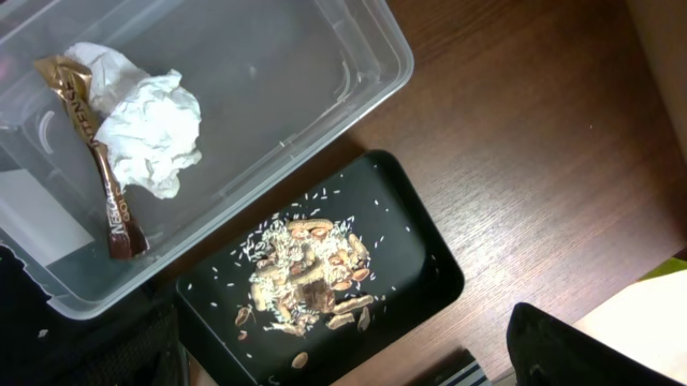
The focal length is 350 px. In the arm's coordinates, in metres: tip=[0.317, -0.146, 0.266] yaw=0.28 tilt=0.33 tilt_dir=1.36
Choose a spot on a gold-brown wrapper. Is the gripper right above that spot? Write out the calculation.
Gold-brown wrapper: pixel (66, 74)
Spot straight below the gripper: (300, 188)
Error right in the image ≈ -0.182 m
Error up in the image ≈ 0.100 m
Image right, in the arm's axes = (cos(yaw), sin(yaw)) = (cos(0.28), sin(0.28)) = (0.961, 0.276)
Image up, in the arm's axes = (-sin(yaw), cos(yaw)) = (-0.276, 0.961)
Move = error right · image right + error up · image up = -0.182 · (0.961, 0.276) + 0.100 · (-0.276, 0.961) = (-0.203, 0.046) m
Target = tip + move = (0.317, -0.146) + (-0.203, 0.046) = (0.114, -0.100) m
Length of the move = √((-0.203)² + 0.046²) = 0.208 m
Lined up (within 0.02 m)? 0.208 ≥ 0.02, so no
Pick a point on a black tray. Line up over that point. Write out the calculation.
Black tray: pixel (413, 266)
Spot straight below the gripper: (300, 188)
Error right in the image ≈ 0.126 m
Error up in the image ≈ -0.093 m
Image right, in the arm's axes = (cos(yaw), sin(yaw)) = (cos(0.28), sin(0.28)) = (0.961, 0.276)
Image up, in the arm's axes = (-sin(yaw), cos(yaw)) = (-0.276, 0.961)
Move = error right · image right + error up · image up = 0.126 · (0.961, 0.276) + (-0.093) · (-0.276, 0.961) = (0.147, -0.055) m
Target = tip + move = (0.317, -0.146) + (0.147, -0.055) = (0.464, -0.201) m
Length of the move = √(0.147² + (-0.055)²) = 0.157 m
Lined up before the move (within 0.02 m)? 0.157 ≥ 0.02, so no
